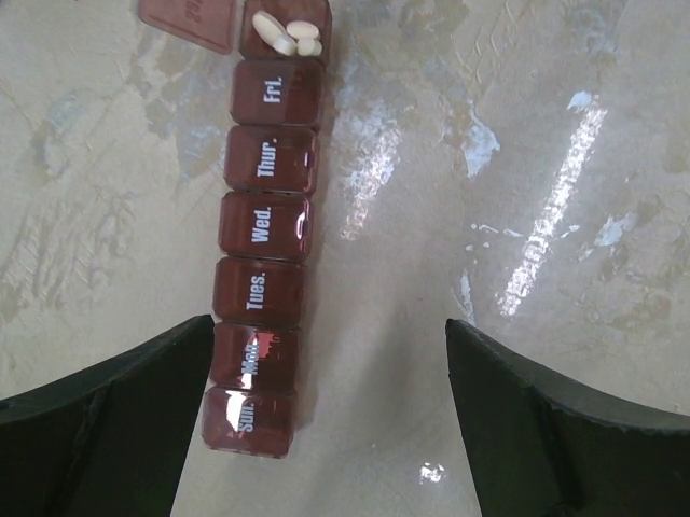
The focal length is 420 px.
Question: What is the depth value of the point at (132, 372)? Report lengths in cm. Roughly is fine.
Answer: 9

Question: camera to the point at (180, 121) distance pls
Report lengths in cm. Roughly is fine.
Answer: 21

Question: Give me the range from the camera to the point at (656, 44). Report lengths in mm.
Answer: 180

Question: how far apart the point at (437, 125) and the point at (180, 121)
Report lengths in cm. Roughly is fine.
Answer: 13

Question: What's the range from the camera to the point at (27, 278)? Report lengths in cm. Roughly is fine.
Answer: 22

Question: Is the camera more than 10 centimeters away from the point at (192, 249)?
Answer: Yes

